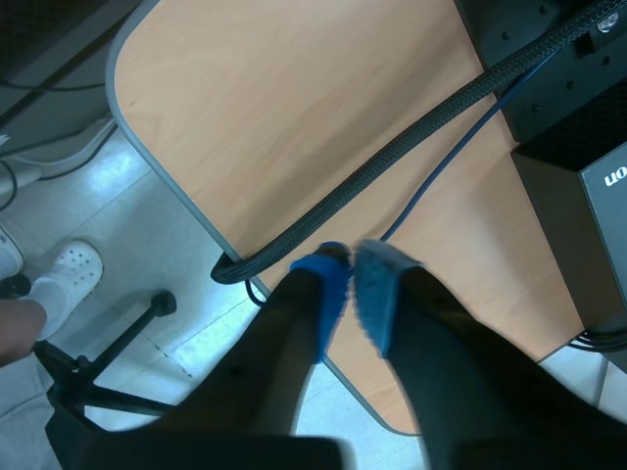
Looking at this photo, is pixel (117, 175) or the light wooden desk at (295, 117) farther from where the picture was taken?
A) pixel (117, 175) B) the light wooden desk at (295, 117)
A
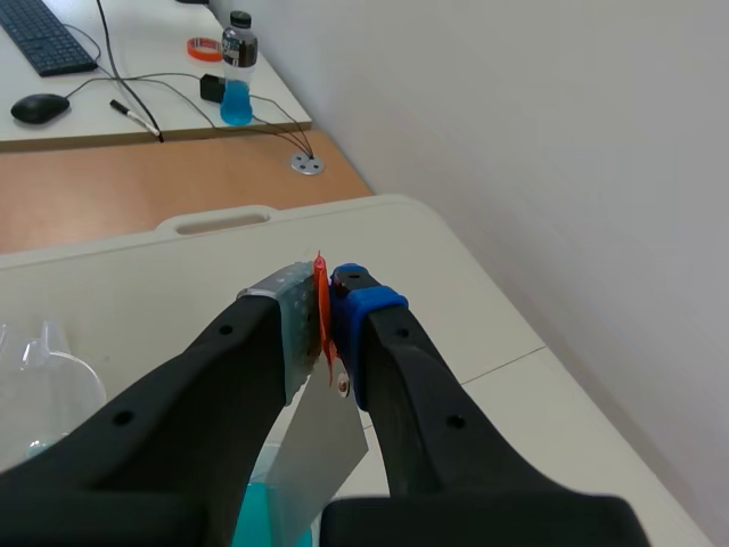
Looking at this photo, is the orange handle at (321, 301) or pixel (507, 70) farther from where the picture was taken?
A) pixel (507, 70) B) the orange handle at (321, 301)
A
